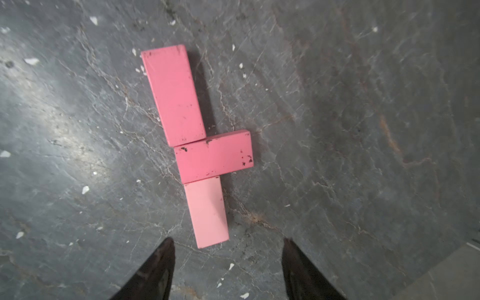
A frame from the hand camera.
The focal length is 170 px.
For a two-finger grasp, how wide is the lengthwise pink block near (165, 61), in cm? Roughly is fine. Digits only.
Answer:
3
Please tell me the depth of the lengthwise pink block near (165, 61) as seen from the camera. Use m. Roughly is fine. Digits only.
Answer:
0.11
